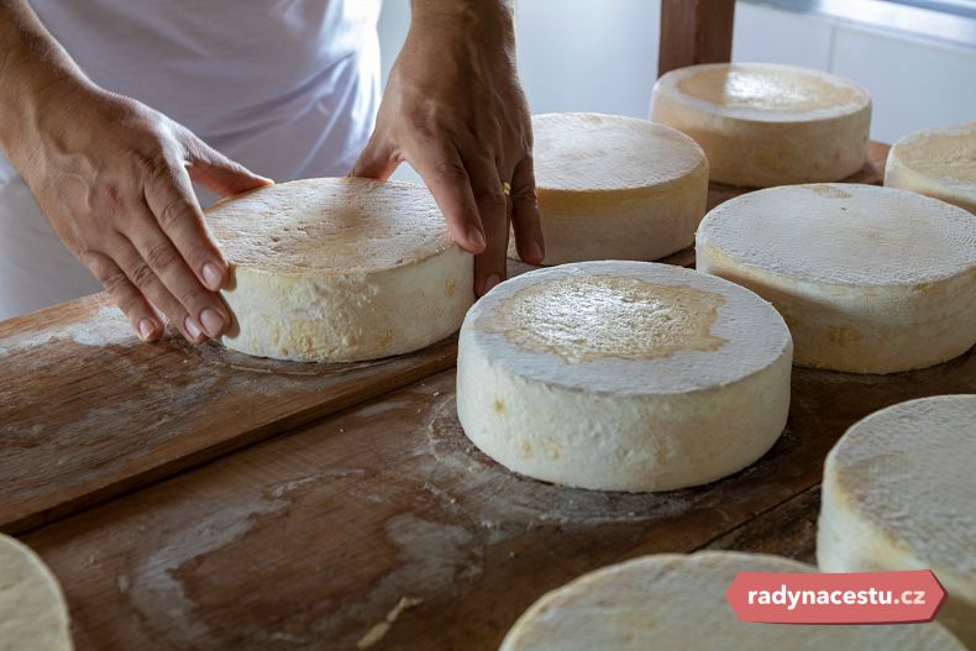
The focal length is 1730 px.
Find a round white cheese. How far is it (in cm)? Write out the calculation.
Location: (623, 376)
Edge pixels: (457, 371), (788, 381)
Size in the image = √((788 − 457)² + (381 − 371)²) = 331 px
True size ≈ 17.0 cm
Distance = focal length × true size ÷ size in the image = 1730 × 17.0 ÷ 331 = 88.9 cm
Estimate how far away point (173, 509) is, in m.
0.874
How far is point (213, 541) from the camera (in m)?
0.847
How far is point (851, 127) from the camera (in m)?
1.238
